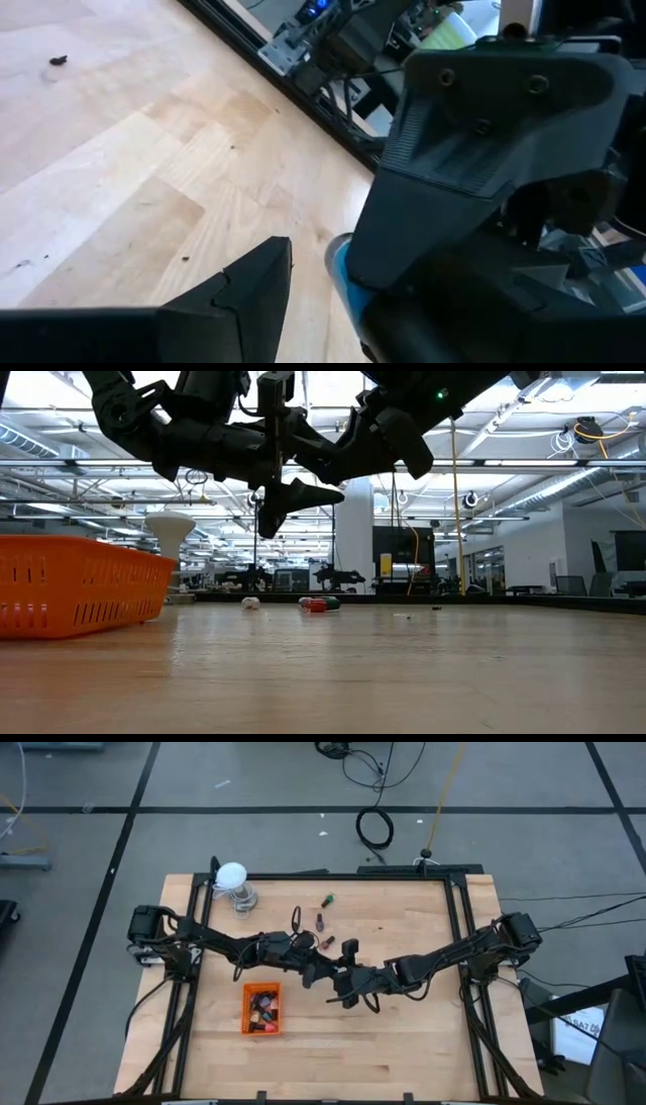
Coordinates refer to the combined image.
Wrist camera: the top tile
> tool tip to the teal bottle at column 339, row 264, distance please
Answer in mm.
28 mm.
